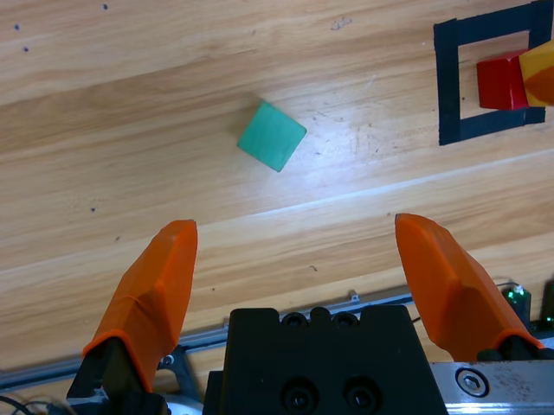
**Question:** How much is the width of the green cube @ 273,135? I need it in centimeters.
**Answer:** 4.0 centimeters

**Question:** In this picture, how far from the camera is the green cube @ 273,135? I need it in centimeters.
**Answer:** 26.0 centimeters

